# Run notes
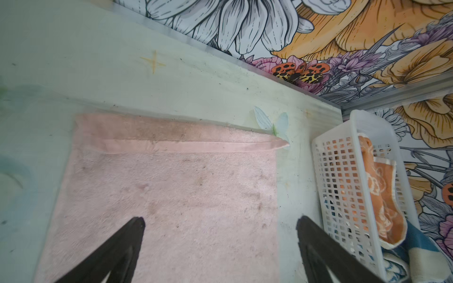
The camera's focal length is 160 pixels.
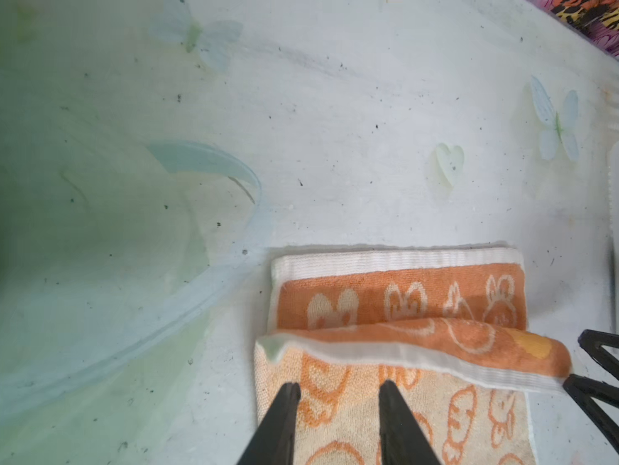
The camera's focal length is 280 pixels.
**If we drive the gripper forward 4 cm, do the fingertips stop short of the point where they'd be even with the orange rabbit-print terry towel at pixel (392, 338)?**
yes

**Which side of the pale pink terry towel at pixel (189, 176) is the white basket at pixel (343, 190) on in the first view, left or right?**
right

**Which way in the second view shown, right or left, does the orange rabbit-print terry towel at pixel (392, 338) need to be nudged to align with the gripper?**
left

